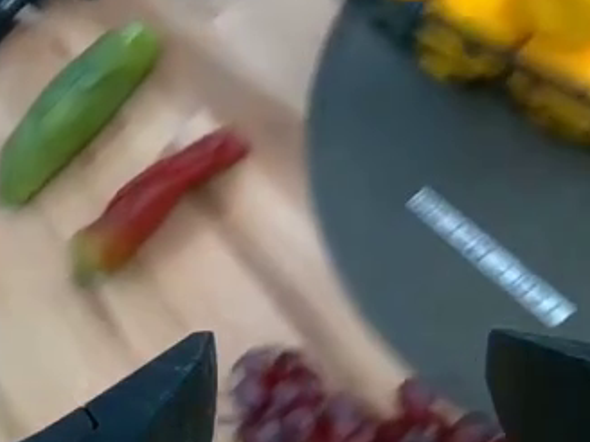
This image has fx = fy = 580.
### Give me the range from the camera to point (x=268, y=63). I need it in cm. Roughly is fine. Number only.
38

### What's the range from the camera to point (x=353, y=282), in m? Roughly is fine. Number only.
0.31

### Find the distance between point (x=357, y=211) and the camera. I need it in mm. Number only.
325

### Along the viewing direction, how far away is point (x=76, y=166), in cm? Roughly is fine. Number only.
43

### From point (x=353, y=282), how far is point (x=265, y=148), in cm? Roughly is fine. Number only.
11

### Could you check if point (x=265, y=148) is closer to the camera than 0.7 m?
yep

